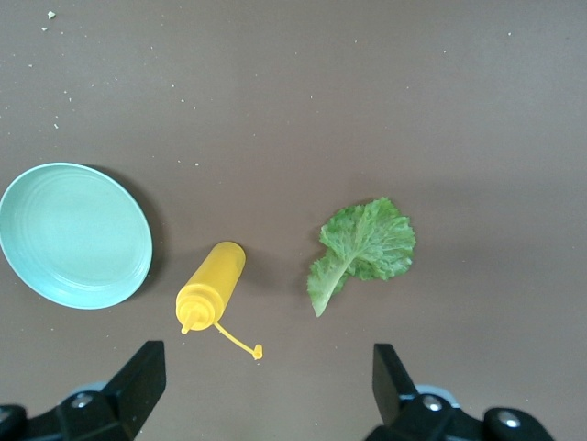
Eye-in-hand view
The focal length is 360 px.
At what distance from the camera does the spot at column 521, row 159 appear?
About 0.435 metres.
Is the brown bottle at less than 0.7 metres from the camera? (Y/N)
I can't find the brown bottle in this picture.
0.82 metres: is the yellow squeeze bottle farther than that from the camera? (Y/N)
N.
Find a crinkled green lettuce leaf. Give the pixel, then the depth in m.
column 365, row 247, 0.453 metres
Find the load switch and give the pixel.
I can't see the load switch here.
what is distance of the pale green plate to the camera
About 0.473 metres.
